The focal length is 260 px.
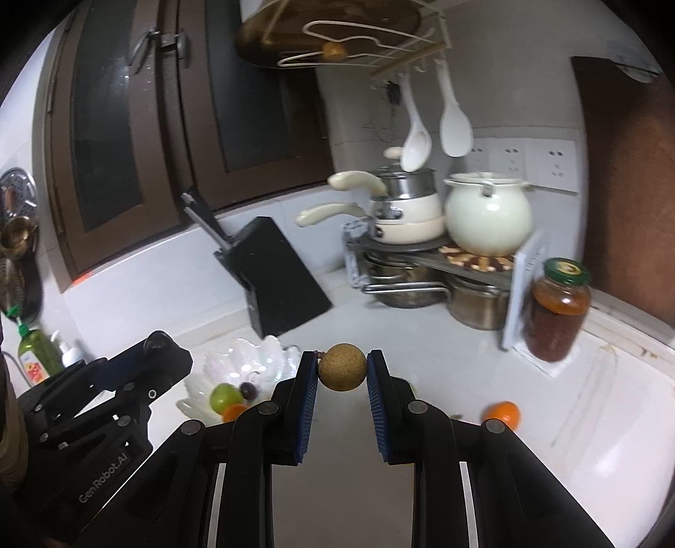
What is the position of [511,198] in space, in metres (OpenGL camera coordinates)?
(0.256, 0.138, -0.312)

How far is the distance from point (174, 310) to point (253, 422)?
549 mm

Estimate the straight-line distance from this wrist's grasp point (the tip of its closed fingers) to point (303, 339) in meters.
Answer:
0.38

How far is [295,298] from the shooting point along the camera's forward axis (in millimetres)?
513

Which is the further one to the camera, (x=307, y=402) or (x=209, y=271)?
(x=209, y=271)

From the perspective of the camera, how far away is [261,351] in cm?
40.2

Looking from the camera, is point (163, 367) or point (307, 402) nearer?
point (307, 402)

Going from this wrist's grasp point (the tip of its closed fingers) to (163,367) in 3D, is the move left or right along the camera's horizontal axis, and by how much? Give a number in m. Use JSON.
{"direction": "left", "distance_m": 0.103}

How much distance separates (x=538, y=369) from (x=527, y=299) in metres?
0.11

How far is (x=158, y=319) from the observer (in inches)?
18.95

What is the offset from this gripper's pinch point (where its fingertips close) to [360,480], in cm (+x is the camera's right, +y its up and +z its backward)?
(2.0, -17.4, -10.0)

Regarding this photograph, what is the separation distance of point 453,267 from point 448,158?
29.8 centimetres

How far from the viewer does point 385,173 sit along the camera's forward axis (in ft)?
1.44

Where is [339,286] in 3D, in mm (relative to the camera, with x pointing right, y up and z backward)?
(-5, 8, -670)

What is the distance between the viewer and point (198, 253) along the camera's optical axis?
19.19 inches

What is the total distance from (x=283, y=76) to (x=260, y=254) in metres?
0.49

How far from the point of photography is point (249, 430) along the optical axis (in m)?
0.07

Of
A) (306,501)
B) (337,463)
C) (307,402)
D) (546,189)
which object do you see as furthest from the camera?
(546,189)

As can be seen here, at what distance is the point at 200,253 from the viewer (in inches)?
19.23

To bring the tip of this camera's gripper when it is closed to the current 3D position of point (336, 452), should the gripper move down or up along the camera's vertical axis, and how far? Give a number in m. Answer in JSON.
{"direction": "down", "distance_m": 0.160}

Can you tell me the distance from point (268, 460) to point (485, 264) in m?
0.39

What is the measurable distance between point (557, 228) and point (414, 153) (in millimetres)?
301

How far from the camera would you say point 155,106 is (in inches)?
13.22

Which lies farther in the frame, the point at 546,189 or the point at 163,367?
the point at 546,189

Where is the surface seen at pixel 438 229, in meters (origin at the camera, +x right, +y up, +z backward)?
(0.184, 0.115, -0.462)

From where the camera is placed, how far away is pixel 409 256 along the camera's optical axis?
45.4 centimetres

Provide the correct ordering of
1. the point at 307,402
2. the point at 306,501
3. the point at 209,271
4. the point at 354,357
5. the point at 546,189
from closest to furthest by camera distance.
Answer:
the point at 307,402, the point at 354,357, the point at 306,501, the point at 546,189, the point at 209,271
